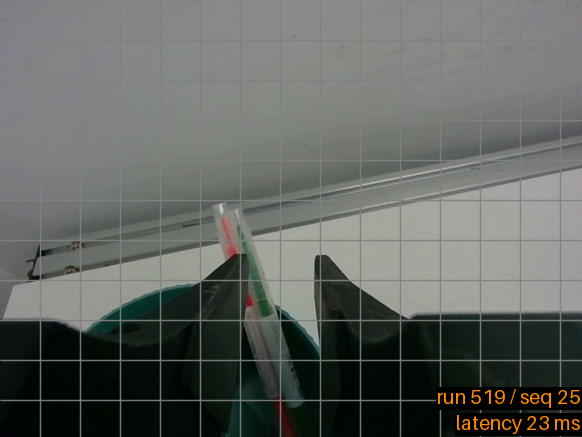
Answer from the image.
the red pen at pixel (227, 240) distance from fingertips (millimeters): 31
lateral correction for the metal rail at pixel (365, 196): right
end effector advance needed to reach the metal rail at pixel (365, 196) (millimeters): 164
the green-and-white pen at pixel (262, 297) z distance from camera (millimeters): 163
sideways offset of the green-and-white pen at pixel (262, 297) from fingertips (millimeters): 8 to the left
